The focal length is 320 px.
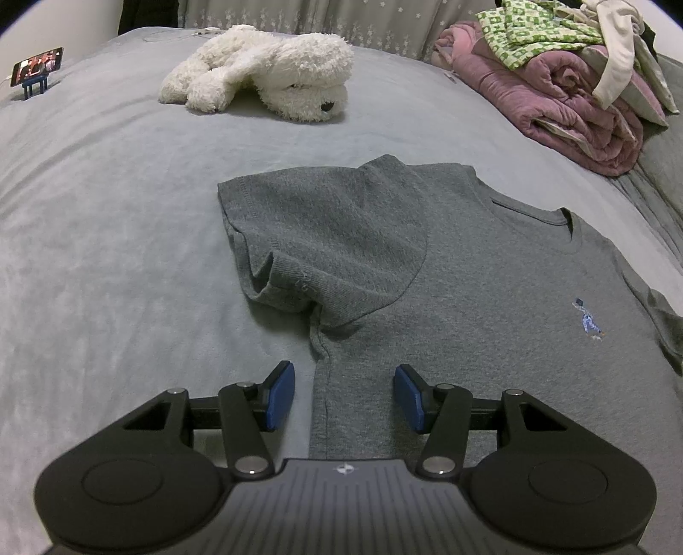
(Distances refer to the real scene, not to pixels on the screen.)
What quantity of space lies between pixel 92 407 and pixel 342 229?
0.190 meters

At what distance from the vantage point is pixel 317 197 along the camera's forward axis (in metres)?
0.221

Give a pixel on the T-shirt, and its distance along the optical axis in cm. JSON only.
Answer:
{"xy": [448, 273], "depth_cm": 22.7}

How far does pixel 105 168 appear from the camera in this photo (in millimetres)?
220

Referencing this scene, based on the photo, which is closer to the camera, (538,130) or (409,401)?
(409,401)

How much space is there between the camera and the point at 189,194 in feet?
0.727

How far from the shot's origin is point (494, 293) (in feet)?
0.750

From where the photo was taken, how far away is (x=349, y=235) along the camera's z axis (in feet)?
0.710

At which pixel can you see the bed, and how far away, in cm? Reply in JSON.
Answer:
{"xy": [107, 213], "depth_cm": 19.0}

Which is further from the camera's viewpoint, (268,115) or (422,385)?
(268,115)

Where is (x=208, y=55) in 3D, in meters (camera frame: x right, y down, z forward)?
(-0.202, -0.359, 0.343)

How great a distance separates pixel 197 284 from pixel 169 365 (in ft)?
0.175

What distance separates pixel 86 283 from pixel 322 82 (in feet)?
1.081

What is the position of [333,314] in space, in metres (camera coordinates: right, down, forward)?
(-0.006, 0.009, 0.163)

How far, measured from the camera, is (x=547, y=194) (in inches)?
16.42

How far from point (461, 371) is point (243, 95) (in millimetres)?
434

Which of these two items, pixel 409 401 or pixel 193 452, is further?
pixel 409 401

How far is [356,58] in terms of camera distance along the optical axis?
2.449 ft

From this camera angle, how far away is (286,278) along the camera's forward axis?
0.154 metres

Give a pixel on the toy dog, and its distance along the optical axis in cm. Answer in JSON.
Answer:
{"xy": [265, 72], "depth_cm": 29.8}
